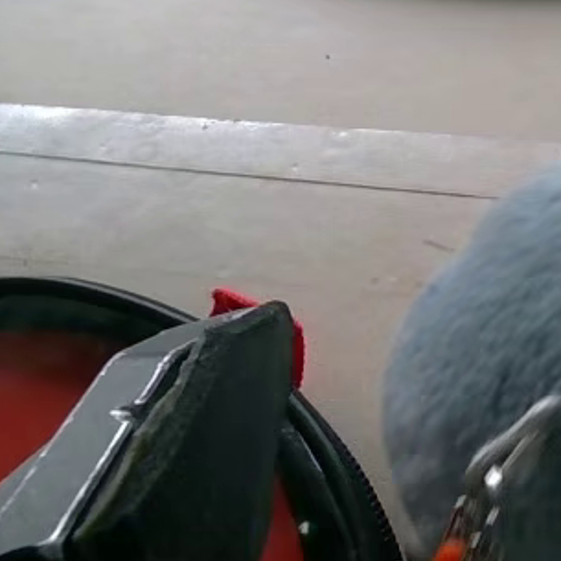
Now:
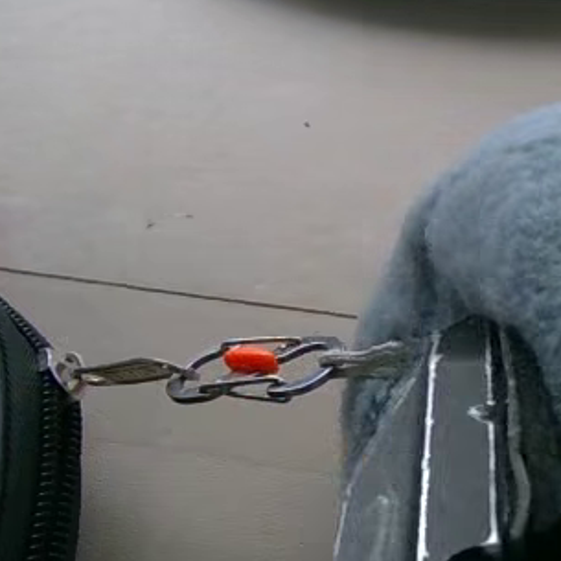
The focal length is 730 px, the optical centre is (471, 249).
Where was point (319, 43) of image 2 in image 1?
out of view
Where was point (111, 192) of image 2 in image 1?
[169, 105]
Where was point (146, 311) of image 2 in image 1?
[205, 183]
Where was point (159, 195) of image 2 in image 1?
[209, 106]
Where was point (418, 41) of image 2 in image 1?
out of view
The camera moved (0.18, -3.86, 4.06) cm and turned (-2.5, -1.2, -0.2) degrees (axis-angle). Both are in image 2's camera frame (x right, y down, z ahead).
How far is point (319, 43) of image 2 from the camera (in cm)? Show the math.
Match in image 1: out of view, so can't triangulate
Depth by eye ≈ 20.2 cm
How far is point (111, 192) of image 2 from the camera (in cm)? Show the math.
Match in image 1: (169, 105)
Lens distortion: small
With the camera's turn undone = (169, 105) rotated by (2.5, 1.2, 0.2) degrees = (185, 72)
Parallax in y = 72 − 192 = -120 px
Pixels from centre = 72 − 249 = -177 px
Depth = (focal length × move down − pixels from centre × move ahead) ÷ parallax = (730 × (-3.86) − (-177) × 4.06) ÷ (-120) = (-2817.8 − (-718.62)) ÷ (-120) = -2099.18 ÷ (-120) = 17.5 cm
